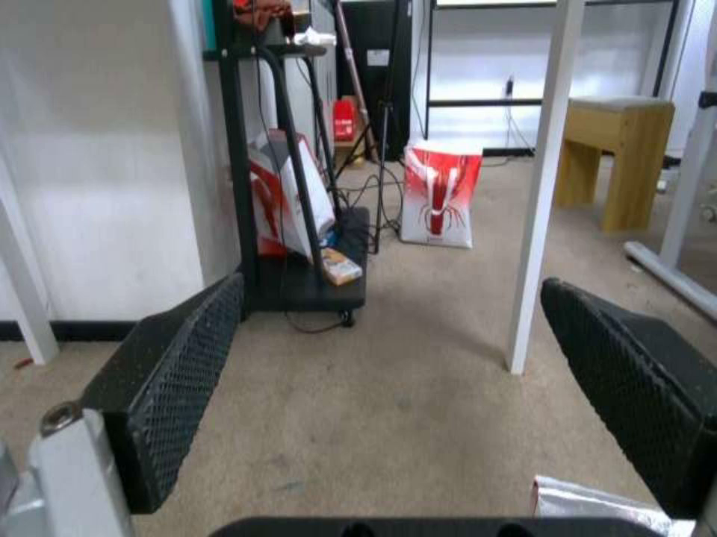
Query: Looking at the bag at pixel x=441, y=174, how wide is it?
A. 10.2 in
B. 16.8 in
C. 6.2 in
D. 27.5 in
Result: A
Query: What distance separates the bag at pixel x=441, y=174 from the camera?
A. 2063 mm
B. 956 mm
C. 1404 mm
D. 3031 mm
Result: C
